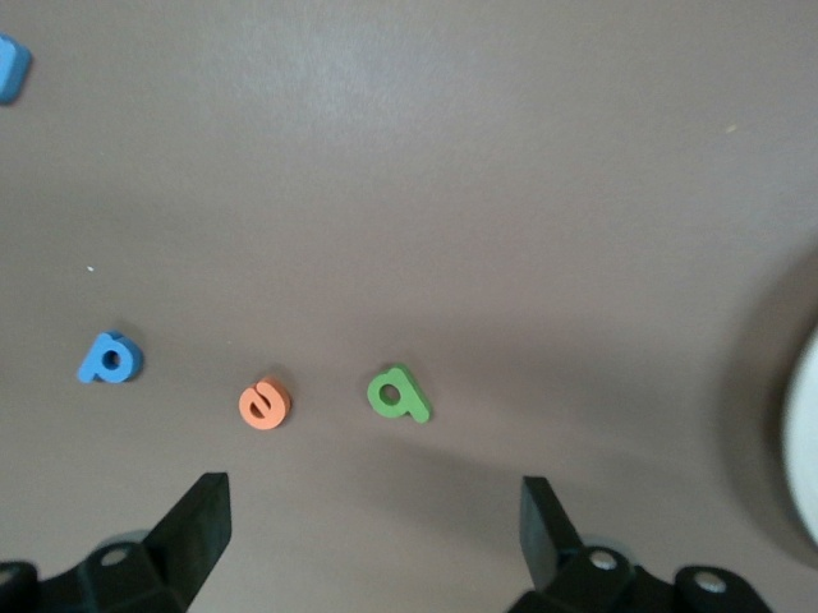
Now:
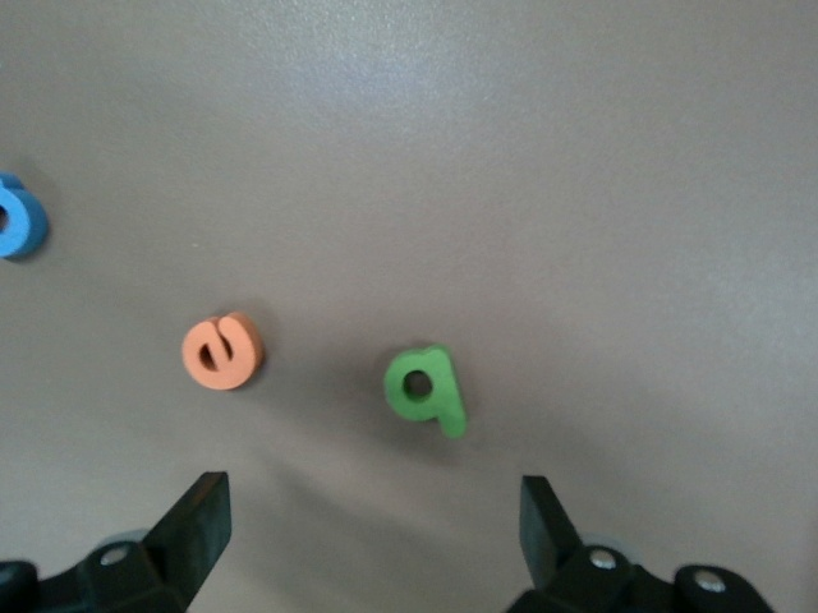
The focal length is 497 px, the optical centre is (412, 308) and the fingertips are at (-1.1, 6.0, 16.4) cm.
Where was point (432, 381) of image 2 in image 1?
[398, 389]
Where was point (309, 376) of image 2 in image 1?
[322, 405]
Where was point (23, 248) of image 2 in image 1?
[132, 372]
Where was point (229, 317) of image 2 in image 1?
[262, 381]
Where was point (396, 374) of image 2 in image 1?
[374, 390]
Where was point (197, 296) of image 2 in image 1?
[240, 373]
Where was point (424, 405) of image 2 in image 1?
[398, 405]
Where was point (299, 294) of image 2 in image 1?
[301, 355]
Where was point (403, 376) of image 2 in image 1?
[378, 390]
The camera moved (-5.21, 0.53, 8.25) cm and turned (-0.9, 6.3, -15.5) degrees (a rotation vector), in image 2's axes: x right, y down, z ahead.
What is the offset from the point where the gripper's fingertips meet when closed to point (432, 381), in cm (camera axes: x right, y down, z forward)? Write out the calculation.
Match in image 1: (398, 389)
Lens distortion: small
Without the rotation = (398, 389) rotated by (0.9, -6.3, 15.5) degrees = (323, 368)
Shift in x = 323 - 432 = -109 px
Pixels from centre = 323 - 412 = -89 px
Depth = (focal length * move right - pixels from centre * move ahead) / shift = (497 * (-5.21) - (-89) * 8.25) / (-109) = (-2589.37 - (-734.25)) / (-109) = -1855.12 / (-109) = 17.0 cm
Right of the camera = (x - centre x) * depth / focal length = (432 - 412) * 17.0 / 497 = 0.7 cm
Down from the camera = (y - centre y) * depth / focal length = (381 - 308) * 17.0 / 497 = 2.5 cm
Offset = (right, down, depth) - fingertips = (0.7, 2.5, 17.0) - (-1.1, 6.0, 16.4) = (1.8, -3.5, 0.6) cm
Between the fingers? no
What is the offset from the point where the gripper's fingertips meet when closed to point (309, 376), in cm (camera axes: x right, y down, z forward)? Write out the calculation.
Match in image 1: (322, 405)
Lens distortion: small
Without the rotation = (322, 405) rotated by (0.9, -6.3, 15.5) degrees = (243, 364)
Shift in x = 243 - 309 = -66 px
Pixels from centre = 243 - 412 = -169 px
Depth = (focal length * move right - pixels from centre * move ahead) / shift = (497 * (-5.21) - (-169) * 8.25) / (-66) = (-2589.37 - (-1394.25)) / (-66) = -1195.12 / (-66) = 18.1 cm
Right of the camera = (x - centre x) * depth / focal length = (309 - 412) * 18.1 / 497 = -3.8 cm
Down from the camera = (y - centre y) * depth / focal length = (376 - 308) * 18.1 / 497 = 2.5 cm
Offset = (right, down, depth) - fingertips = (-3.8, 2.5, 18.1) - (-1.1, 6.0, 16.4) = (-2.7, -3.5, 1.7) cm
Between the fingers? no
